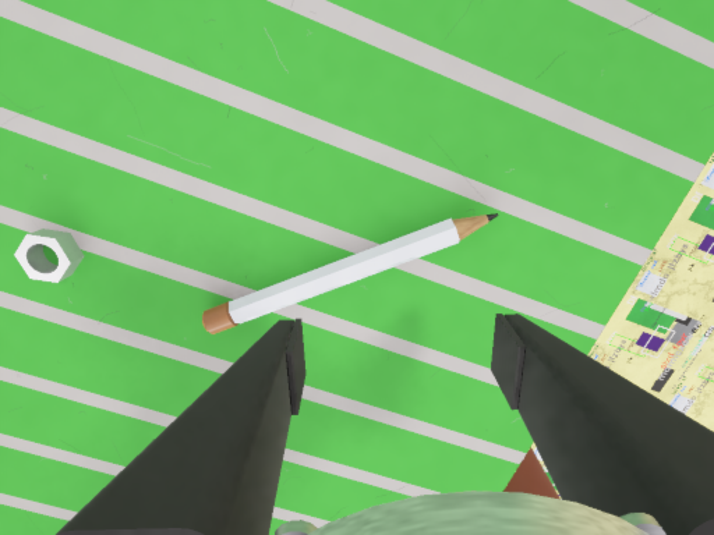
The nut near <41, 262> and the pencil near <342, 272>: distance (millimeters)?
Approximately 107 millimetres
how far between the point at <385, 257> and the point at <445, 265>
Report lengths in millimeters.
Approximately 25 millimetres
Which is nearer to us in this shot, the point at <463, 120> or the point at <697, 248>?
The point at <463, 120>
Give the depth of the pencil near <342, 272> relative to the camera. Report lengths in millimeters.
Approximately 149 millimetres
